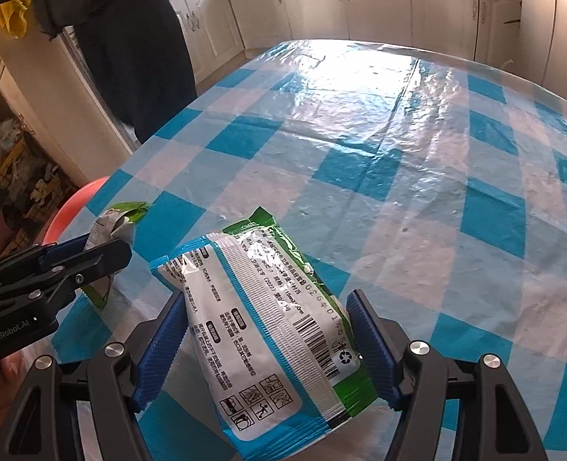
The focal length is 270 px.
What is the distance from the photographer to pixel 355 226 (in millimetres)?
163

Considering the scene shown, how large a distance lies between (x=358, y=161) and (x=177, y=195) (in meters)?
0.146

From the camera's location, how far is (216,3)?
130.5 centimetres

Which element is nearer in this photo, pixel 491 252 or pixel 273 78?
pixel 491 252

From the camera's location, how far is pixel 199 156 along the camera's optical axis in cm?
23.2

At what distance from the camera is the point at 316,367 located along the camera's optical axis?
0.311 feet

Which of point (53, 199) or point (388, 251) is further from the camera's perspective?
point (53, 199)

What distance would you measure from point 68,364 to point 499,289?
0.686 ft

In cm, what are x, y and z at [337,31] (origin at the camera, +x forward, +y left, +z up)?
(135.5, -36.1, 126.1)

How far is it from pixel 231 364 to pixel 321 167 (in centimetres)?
15.1

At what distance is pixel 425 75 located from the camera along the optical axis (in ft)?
0.857

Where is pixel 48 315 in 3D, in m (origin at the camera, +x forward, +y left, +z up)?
(0.081, 0.103, -0.039)

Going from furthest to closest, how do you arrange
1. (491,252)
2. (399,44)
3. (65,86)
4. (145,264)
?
(399,44), (65,86), (145,264), (491,252)

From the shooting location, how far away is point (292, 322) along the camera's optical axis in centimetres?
10.3

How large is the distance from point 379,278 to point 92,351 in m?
0.195

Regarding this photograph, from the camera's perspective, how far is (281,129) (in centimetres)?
23.3

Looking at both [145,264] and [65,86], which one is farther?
[65,86]

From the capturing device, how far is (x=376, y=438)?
94mm

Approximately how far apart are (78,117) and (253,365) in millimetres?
1076

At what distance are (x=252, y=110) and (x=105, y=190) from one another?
17.8 centimetres

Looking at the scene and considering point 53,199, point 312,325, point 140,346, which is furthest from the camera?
point 53,199

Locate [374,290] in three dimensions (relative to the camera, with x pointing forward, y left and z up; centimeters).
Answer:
(13.8, -5.0, -3.3)

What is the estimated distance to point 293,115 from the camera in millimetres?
244
